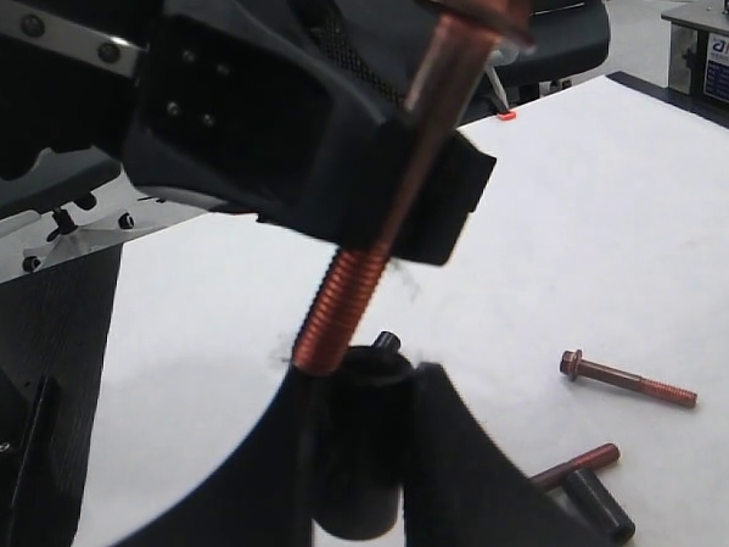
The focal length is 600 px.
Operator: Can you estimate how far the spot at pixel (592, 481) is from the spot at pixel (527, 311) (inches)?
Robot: 5.9 inches.
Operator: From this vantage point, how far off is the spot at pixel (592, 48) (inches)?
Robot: 64.5 inches.
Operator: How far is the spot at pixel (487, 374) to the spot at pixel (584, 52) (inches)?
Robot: 59.6 inches.
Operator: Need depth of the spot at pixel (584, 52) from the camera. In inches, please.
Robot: 64.6 inches.
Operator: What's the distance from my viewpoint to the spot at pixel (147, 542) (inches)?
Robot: 2.5 inches.
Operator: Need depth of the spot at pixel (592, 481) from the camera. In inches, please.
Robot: 12.0 inches.
